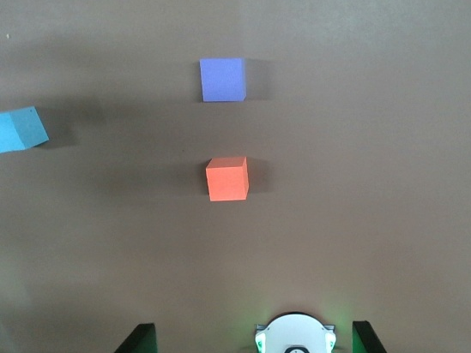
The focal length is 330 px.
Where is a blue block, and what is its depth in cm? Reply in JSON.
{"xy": [22, 129], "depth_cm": 53.1}
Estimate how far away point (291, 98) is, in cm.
55.5
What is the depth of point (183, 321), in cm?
77.1
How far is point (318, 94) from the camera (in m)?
0.552
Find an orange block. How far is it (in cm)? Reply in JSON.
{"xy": [227, 179], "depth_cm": 55.7}
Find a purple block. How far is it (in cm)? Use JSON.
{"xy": [222, 80], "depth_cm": 48.6}
